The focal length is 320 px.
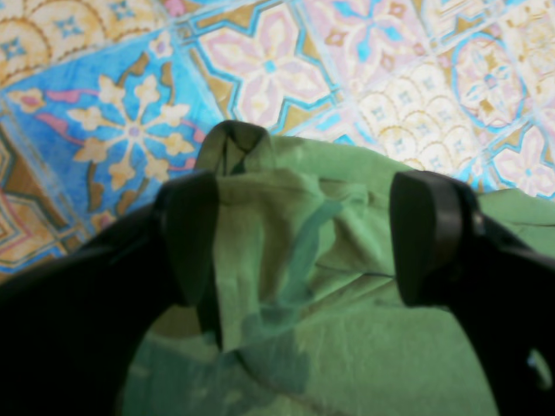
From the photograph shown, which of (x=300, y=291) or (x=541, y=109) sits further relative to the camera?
(x=541, y=109)

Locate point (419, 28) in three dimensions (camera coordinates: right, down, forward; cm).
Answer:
(11.3, -14.3, 24.2)

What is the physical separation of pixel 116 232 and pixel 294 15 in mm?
197

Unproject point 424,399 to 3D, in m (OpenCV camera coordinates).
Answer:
(0.089, 0.116, 0.181)

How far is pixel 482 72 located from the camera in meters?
0.256

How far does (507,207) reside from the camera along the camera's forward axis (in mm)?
225

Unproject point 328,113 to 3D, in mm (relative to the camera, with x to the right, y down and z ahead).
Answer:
(35, -65, 216)

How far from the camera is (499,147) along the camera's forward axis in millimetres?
254

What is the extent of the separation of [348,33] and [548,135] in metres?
0.219

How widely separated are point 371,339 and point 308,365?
0.040 metres

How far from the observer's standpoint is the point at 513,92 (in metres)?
0.264

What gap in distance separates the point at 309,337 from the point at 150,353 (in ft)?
0.252

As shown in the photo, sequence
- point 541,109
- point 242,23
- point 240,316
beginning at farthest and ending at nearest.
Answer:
point 541,109 → point 242,23 → point 240,316

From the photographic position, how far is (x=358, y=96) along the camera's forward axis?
0.223 metres

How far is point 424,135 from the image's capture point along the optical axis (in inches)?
9.25

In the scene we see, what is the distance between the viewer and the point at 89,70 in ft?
0.594

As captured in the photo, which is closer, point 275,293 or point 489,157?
point 275,293

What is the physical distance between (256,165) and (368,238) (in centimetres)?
7.3

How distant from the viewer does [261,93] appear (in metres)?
0.204

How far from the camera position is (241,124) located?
0.171 meters

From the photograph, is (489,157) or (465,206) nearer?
(465,206)

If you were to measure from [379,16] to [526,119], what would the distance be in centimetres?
16.7

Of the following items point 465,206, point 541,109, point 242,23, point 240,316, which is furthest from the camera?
point 541,109
